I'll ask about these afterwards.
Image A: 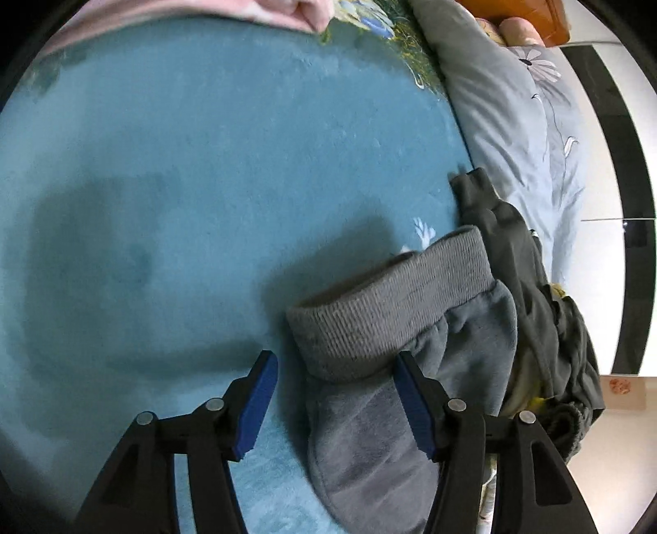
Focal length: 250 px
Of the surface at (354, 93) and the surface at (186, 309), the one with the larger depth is the surface at (354, 93).
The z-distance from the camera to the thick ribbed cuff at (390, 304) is eleven centimetres.
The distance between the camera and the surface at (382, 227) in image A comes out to seventeen centimetres.
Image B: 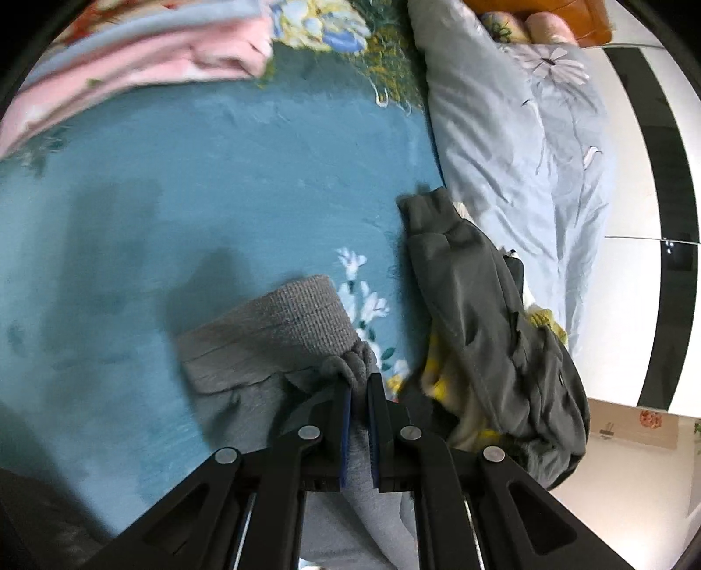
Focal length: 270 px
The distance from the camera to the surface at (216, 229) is nineteen centimetres.
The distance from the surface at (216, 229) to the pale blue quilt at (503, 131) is thirty-seven centimetres.
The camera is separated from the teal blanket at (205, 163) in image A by ten centimetres.
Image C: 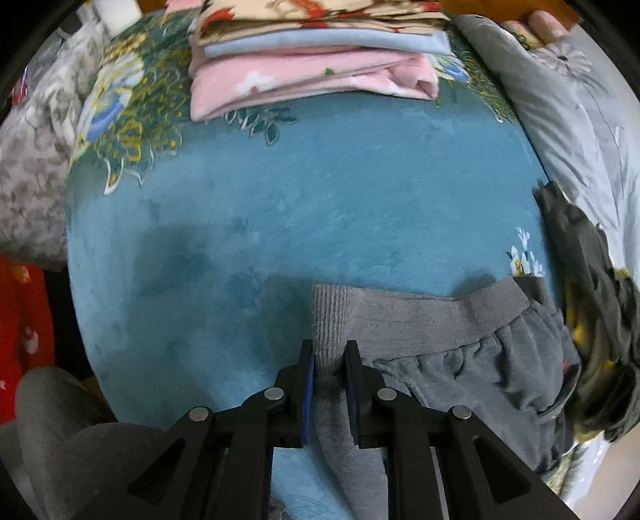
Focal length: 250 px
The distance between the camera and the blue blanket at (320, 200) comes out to nineteen centimetres.
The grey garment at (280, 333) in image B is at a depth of thirteen centimetres.
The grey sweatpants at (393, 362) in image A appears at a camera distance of twelve centimetres.
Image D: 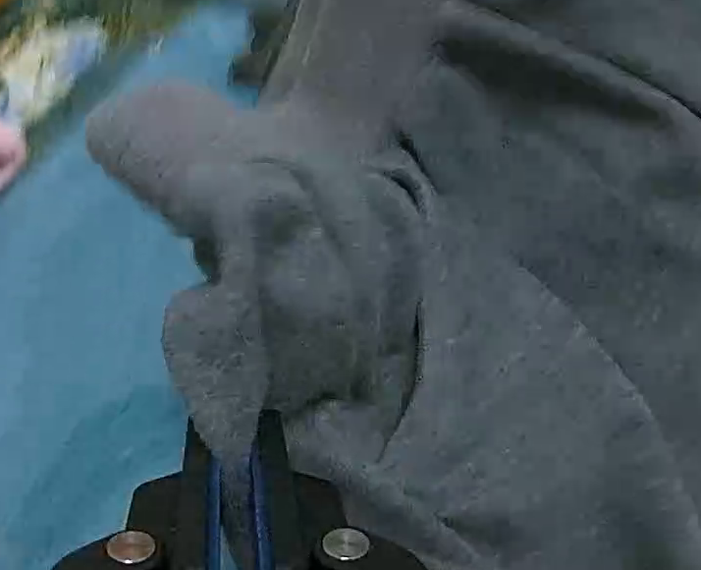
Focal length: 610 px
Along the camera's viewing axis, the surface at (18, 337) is thirty-seven centimetres out.
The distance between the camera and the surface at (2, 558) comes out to twenty-seven centimetres.
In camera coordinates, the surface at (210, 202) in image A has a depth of ten centimetres.
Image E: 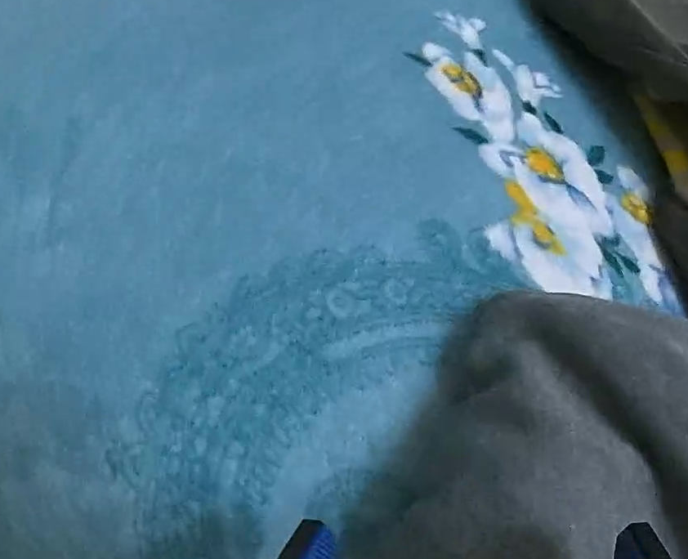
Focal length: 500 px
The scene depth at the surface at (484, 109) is twenty-five centimetres.
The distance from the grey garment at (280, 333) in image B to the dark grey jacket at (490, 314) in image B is twenty-five centimetres.
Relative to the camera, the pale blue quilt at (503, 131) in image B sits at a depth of twenty-seven centimetres.
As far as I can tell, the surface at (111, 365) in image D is thirty-four centimetres from the camera.
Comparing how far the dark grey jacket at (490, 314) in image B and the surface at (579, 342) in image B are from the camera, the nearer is the dark grey jacket at (490, 314) in image B.
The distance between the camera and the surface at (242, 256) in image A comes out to eleven centimetres.
